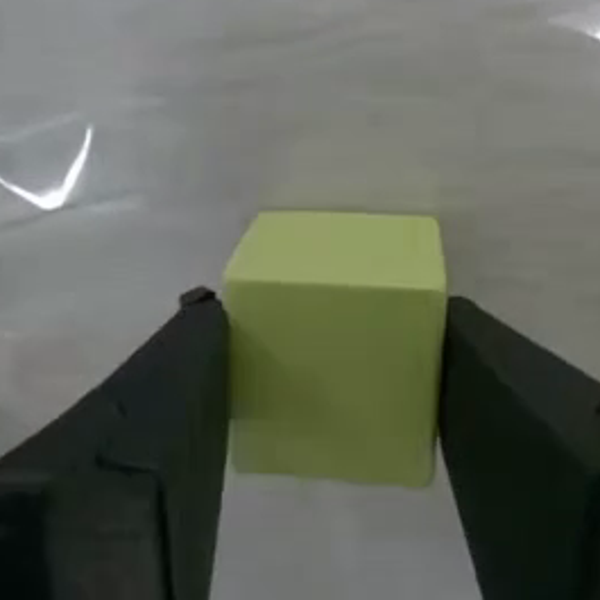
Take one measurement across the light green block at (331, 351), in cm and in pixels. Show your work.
True size ≈ 4.1 cm
Opposite edges: (325, 478), (339, 211)
Size in pixels = sqrt((339 - 325)^2 + (478 - 211)^2) = 267 px
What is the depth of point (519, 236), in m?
0.12
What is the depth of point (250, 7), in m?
0.12
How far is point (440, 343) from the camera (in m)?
0.09
